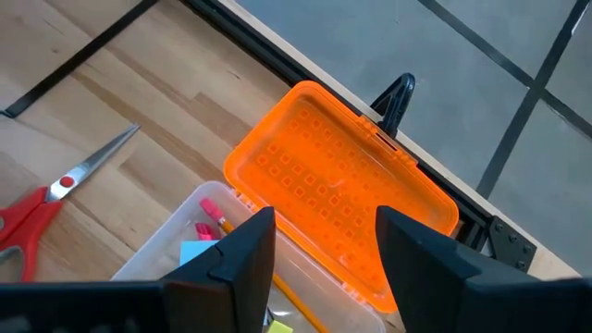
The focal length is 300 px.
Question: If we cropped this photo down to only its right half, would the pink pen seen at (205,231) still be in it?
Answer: no

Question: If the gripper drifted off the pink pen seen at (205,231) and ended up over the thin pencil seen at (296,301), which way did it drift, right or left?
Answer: right

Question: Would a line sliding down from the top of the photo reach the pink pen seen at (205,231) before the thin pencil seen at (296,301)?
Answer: yes

